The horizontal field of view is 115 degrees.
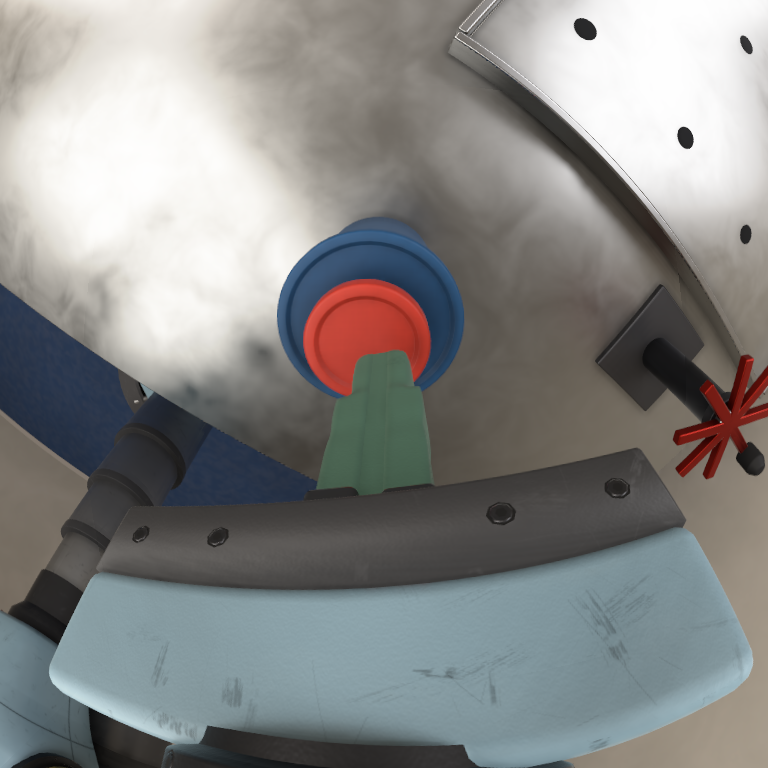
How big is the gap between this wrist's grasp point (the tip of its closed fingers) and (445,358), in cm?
5.4

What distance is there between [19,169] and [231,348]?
12.73 inches

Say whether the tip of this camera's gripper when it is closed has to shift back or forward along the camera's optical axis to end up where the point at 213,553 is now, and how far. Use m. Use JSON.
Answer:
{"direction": "back", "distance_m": 0.093}

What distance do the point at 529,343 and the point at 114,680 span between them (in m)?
0.340

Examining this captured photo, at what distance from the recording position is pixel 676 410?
35.3 cm

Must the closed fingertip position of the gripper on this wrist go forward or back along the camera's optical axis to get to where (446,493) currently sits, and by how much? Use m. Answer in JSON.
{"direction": "back", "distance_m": 0.089}

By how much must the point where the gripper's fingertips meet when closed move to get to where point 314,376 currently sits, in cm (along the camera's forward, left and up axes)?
(5.0, 3.8, 0.0)

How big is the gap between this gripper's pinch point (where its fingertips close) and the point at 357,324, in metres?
0.027

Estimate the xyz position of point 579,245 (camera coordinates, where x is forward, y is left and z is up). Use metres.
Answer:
(0.272, -0.160, 0.113)

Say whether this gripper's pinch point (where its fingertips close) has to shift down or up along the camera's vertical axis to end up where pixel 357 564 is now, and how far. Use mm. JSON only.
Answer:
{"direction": "down", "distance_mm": 31}

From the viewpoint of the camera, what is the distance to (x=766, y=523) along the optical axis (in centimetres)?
56.7

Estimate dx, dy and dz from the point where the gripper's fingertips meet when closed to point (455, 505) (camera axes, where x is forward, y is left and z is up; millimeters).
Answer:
(-92, -11, -24)

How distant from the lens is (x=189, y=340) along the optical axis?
1.064 ft

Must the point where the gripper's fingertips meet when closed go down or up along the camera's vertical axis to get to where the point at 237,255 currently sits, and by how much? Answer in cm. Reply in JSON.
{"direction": "up", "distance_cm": 10.1}

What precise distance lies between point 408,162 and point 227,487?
1616 millimetres

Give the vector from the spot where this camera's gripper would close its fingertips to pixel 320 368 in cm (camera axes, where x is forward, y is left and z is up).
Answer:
(2.0, 3.0, 0.3)

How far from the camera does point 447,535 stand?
0.182 feet

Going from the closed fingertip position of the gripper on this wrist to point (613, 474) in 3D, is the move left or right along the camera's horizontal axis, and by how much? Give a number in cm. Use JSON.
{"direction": "right", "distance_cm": 3.9}

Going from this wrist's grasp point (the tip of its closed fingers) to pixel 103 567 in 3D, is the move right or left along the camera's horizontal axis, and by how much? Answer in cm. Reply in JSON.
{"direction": "left", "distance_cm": 5.8}

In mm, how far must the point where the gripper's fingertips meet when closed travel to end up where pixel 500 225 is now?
188
